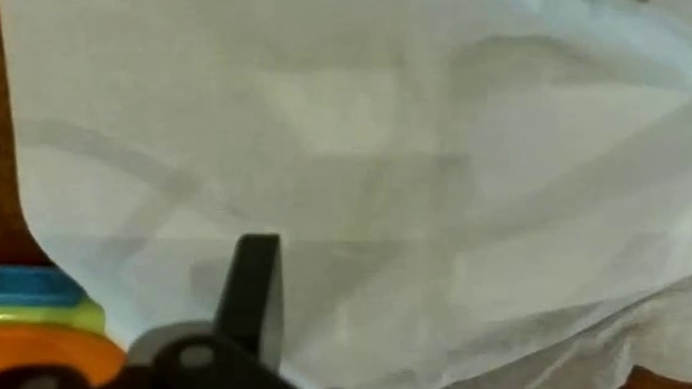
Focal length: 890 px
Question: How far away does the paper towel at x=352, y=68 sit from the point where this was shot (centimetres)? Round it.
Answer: Roughly 19 centimetres.

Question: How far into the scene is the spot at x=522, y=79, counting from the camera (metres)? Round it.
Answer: Roughly 0.19 metres.

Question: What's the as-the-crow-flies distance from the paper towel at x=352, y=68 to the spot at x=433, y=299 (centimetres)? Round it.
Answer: Roughly 6 centimetres.

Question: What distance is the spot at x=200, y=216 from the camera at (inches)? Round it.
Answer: Roughly 8 inches.

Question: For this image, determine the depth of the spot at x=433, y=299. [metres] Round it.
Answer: Roughly 0.22 metres.

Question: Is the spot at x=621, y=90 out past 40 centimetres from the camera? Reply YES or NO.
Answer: NO.

